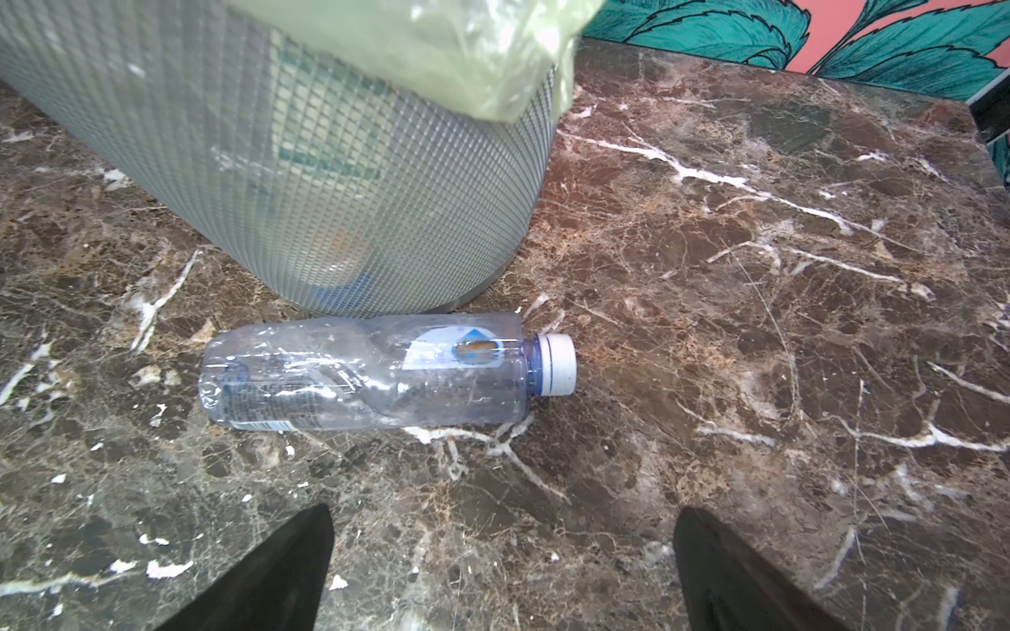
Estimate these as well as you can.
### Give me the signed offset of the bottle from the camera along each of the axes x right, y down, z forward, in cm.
(-5.1, 2.0, 16.7)

